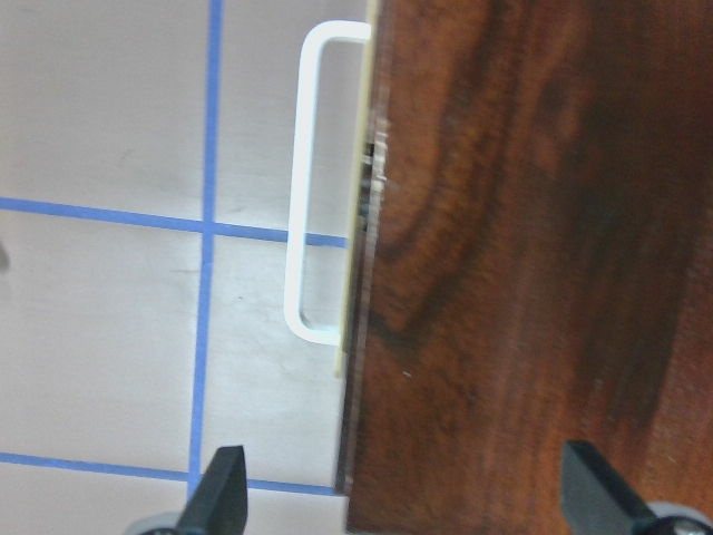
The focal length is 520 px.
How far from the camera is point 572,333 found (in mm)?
240

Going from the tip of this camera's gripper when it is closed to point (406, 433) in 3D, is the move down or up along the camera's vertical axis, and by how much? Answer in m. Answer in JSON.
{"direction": "down", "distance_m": 0.021}

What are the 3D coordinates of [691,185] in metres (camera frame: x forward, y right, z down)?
(0.226, 0.146, -0.037)

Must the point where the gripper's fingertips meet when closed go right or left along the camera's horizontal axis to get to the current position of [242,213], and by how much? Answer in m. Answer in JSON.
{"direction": "left", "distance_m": 0.111}

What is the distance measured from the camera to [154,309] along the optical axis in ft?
1.48

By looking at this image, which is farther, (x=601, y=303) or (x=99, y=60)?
(x=99, y=60)

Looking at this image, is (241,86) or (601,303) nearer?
(601,303)

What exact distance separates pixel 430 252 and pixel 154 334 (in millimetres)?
316

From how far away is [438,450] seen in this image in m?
0.25

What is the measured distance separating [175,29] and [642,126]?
13.57 inches

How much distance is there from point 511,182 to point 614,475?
134 mm

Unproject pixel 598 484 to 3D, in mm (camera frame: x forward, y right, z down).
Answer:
(121, 56, 50)

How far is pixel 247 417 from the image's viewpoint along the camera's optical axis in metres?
0.47

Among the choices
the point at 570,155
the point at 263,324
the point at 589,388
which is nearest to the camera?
the point at 570,155

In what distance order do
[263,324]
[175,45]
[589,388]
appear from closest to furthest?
[589,388]
[175,45]
[263,324]

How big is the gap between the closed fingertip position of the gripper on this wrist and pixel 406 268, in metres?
0.09

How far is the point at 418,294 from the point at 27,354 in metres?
0.40

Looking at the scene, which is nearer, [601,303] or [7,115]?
[601,303]

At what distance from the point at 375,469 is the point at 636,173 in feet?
0.60

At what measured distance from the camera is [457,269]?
23.2cm

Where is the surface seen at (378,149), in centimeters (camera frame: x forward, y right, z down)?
(22.0, 0.8, -5.1)

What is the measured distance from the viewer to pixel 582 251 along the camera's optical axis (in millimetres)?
231

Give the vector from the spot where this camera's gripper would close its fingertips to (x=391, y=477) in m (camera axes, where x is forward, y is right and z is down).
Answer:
(0.094, 0.003, 0.045)

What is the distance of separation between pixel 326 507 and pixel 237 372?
0.522 ft

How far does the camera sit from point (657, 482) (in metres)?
0.26

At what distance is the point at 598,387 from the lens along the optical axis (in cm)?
24.6

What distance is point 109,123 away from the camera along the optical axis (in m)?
0.42
